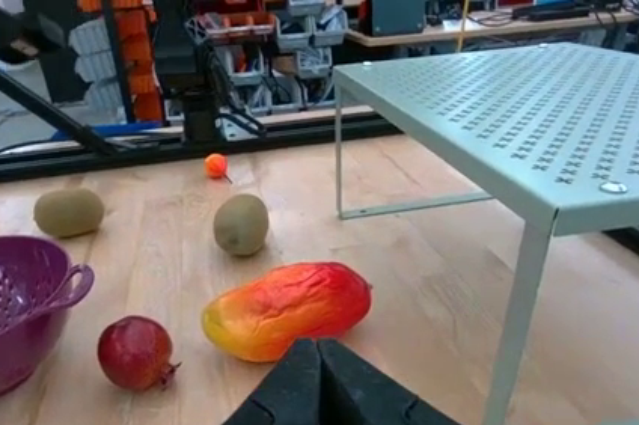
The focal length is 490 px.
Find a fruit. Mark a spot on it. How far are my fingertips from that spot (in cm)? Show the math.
Where the fingertips would meet: at (314, 355), depth ~ 10.9 cm
Fruit: at (309, 300), depth ~ 33.1 cm
Ahead = object depth - fingertip depth = 33.1 - 10.9 = 22.2 cm
Right of the fingertips ~ 1.8 cm
Down from the fingertips ~ 0.1 cm
Straight-line distance = sqrt(ahead**2 + right**2 + down**2) = sqrt(22.2**2 + 1.8**2 + 0.1**2) = 22.3 cm
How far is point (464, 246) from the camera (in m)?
0.460
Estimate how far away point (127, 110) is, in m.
2.718
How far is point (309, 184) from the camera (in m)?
0.614
